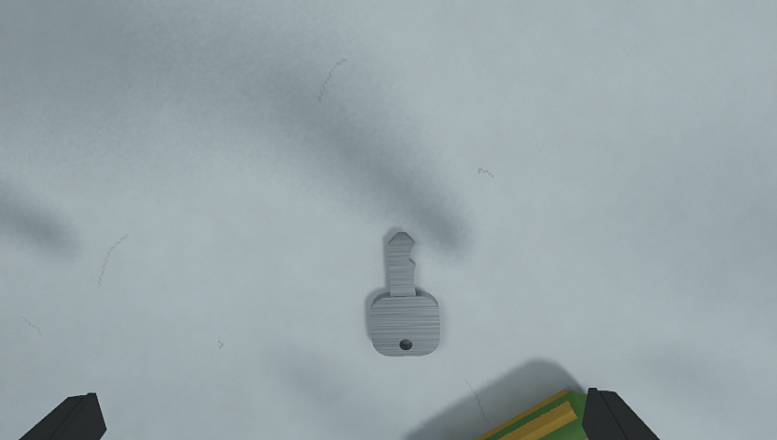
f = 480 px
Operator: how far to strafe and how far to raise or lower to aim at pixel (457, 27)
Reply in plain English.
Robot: Pointing the fingers straight at pixel (457, 27) calls for a shift of 0.027 m to the right and 0.076 m up.
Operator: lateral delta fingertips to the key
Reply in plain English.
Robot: For the fingers to line up with the key, the hand should shift 0.015 m to the right.
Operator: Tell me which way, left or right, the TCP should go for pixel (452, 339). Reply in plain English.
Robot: Measured against the claw, pixel (452, 339) lies right.
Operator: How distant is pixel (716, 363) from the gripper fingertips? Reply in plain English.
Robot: Distance from the fingertips to pixel (716, 363): 0.124 m.
